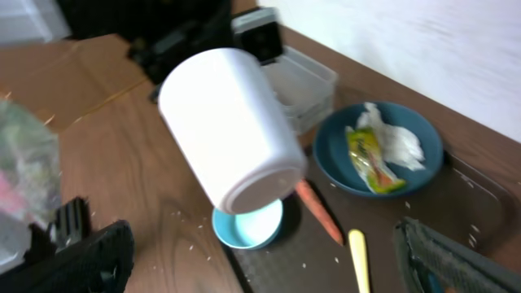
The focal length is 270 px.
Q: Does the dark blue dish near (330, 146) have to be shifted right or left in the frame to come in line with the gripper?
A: left
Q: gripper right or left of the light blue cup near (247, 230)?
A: right
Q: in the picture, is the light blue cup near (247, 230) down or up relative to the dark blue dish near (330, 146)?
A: down
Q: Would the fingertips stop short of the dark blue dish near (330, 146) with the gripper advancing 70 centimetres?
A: no
